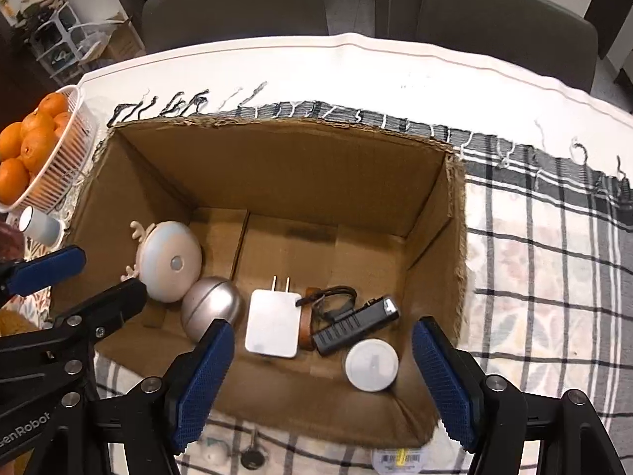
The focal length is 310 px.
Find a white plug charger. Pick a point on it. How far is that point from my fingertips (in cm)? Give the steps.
Where the fingertips would meet: pixel (324, 326), depth ≈ 12.9 cm
White plug charger: pixel (271, 323), depth ≈ 24.5 cm
Ahead = object depth − fingertip depth = 24.5 − 12.9 = 11.6 cm
Right of the fingertips ≈ -4.3 cm
Down from the fingertips ≈ 3.0 cm
Total distance = √(ahead² + right² + down²) = √(11.6² + (-4.3)² + 3.0²) = 12.7 cm
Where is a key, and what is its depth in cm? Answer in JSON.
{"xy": [252, 451], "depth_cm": 22.8}
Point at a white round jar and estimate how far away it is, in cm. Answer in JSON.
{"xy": [370, 366], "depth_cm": 20.7}
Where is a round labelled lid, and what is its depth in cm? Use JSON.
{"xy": [399, 461], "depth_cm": 20.5}
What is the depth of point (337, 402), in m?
0.164
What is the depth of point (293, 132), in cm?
16.2
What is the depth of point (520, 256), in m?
0.271
